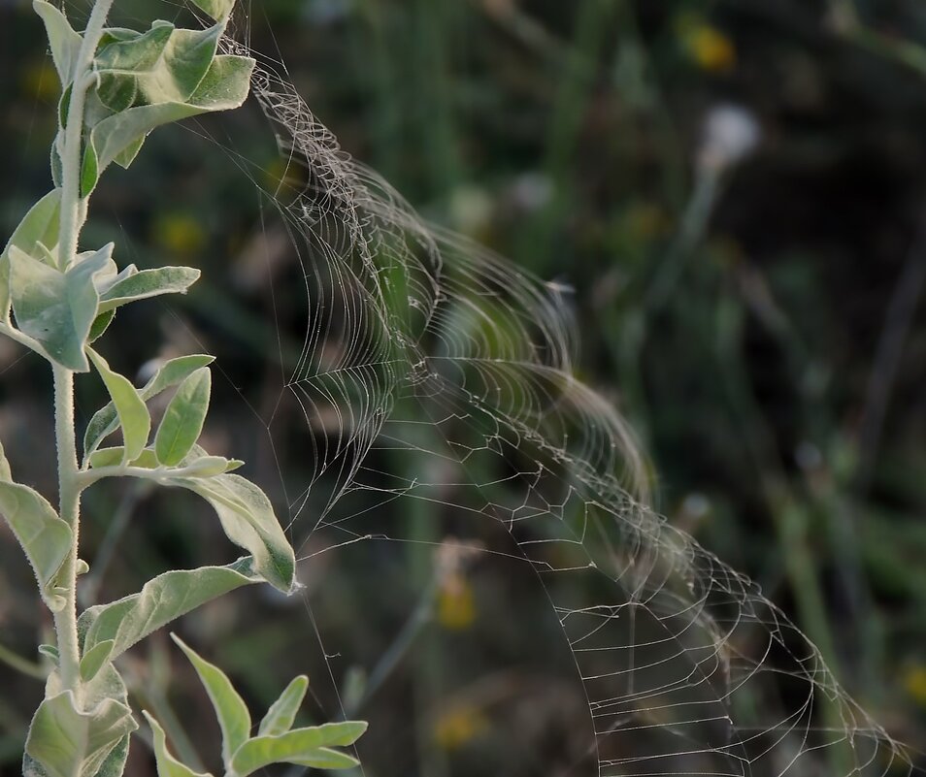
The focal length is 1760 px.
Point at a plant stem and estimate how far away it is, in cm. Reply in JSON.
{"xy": [74, 522], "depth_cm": 33.9}
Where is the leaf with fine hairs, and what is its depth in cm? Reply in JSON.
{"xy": [159, 603], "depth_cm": 34.6}
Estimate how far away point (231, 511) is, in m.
0.344
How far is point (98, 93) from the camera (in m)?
0.331
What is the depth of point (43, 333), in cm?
31.6
